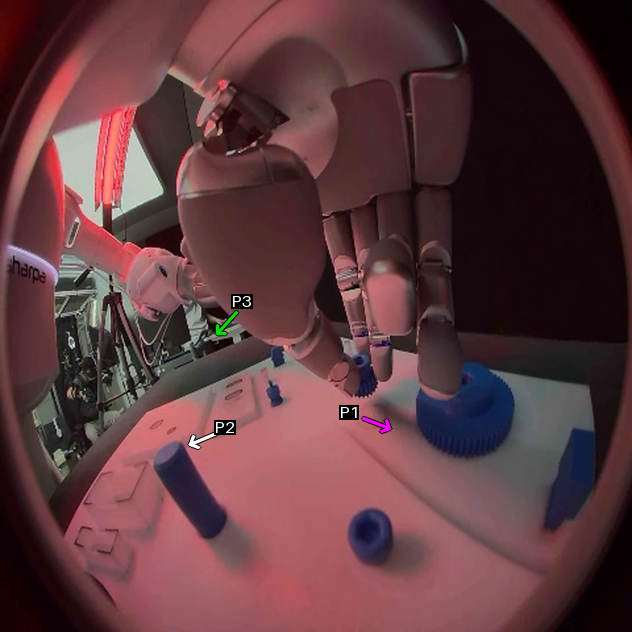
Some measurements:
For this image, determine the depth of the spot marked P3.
1443 mm
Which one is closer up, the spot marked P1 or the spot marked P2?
the spot marked P1
